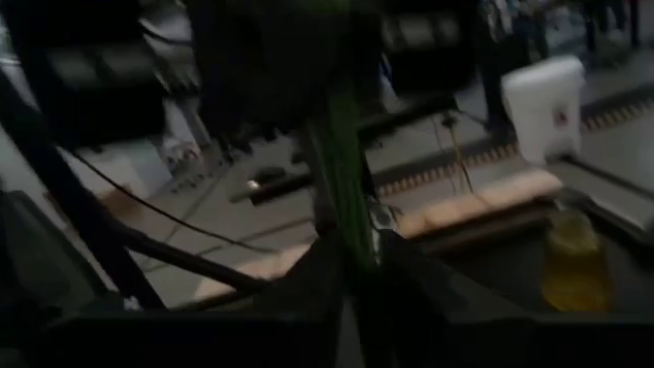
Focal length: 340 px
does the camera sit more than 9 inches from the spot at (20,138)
yes
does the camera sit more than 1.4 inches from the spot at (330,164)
yes
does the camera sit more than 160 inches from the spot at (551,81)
no
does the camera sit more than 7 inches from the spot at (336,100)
no
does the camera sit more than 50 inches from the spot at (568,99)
yes
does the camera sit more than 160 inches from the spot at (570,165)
no
